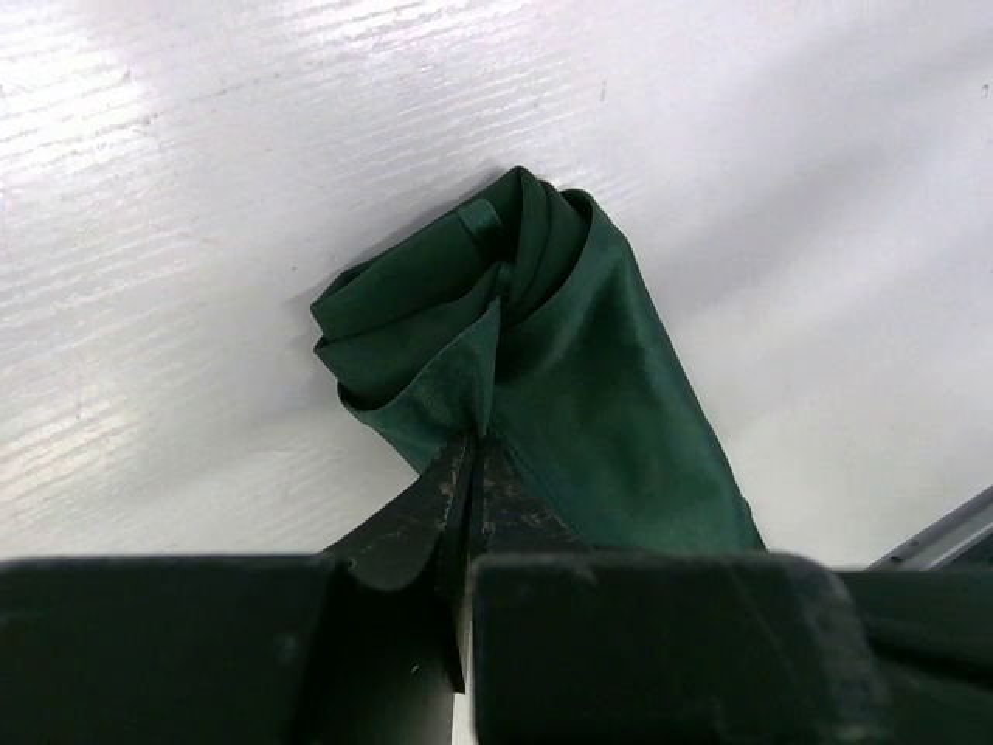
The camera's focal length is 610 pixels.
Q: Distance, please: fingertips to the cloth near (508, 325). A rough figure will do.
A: 34 millimetres
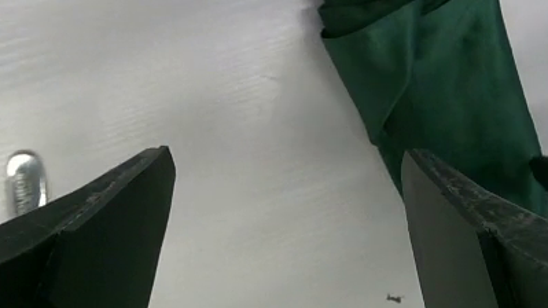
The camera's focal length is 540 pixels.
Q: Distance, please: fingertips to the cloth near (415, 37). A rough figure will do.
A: 118 millimetres
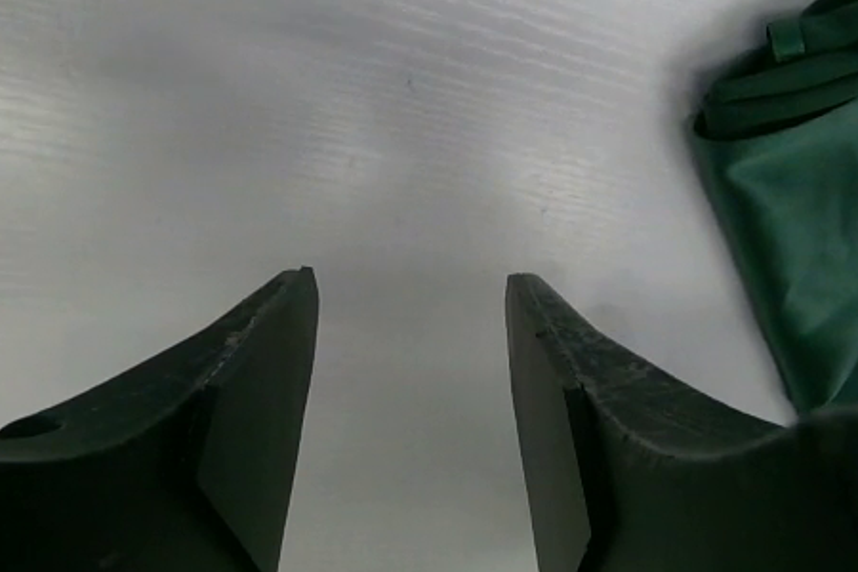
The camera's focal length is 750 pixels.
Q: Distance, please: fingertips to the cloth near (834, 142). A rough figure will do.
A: 148 millimetres
